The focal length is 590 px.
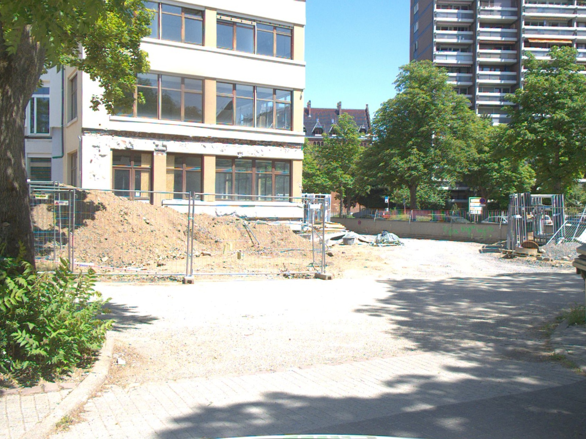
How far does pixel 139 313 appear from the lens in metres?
9.46

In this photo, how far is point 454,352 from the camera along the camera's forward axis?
7018 millimetres

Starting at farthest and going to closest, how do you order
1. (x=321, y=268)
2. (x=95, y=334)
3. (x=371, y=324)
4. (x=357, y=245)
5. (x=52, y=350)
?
(x=357, y=245)
(x=321, y=268)
(x=371, y=324)
(x=95, y=334)
(x=52, y=350)

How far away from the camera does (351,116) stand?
56143mm

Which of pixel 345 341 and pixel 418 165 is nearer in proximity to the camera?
pixel 345 341

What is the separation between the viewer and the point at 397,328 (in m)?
8.44

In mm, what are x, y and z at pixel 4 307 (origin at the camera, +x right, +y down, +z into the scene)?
(-2481, 727, 5114)

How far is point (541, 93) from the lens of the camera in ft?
116

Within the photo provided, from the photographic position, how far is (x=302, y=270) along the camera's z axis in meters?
16.9

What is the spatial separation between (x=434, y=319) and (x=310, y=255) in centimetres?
1269

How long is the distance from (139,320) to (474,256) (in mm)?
17606

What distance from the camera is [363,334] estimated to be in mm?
7917

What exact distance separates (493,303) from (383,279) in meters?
4.43

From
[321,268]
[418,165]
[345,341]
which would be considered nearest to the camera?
[345,341]

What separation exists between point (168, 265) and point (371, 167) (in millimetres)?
31520

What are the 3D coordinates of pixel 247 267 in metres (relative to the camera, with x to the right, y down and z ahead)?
(-1.29, 1.31, 16.93)

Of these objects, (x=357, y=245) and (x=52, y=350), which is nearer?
(x=52, y=350)

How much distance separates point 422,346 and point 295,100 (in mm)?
30853

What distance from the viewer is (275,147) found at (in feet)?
119

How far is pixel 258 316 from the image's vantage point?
364 inches

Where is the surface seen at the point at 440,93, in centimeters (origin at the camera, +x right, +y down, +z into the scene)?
(1128, -917, 4496)

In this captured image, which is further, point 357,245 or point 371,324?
point 357,245

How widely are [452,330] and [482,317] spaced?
4.63 feet
